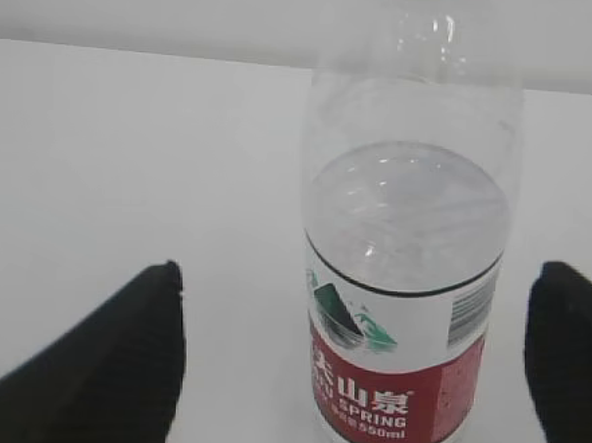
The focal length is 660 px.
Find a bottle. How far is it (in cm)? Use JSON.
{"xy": [412, 132], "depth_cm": 16.8}
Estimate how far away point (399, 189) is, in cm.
17.2
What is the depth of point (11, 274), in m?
0.342
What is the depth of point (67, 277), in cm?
34.1
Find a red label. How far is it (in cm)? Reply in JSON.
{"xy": [403, 414], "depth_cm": 21.9}
